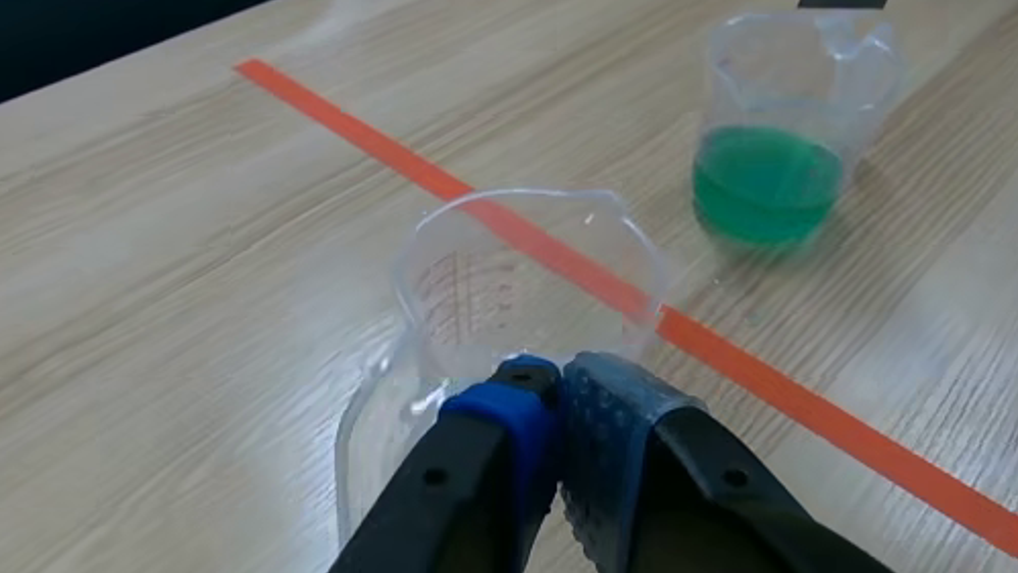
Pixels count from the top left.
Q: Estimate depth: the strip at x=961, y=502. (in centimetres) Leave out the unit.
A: 31.9
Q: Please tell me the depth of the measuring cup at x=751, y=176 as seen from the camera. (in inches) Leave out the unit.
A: 15.5
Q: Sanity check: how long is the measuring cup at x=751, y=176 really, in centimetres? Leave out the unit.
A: 11.4
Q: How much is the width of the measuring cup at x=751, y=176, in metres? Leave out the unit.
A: 0.078
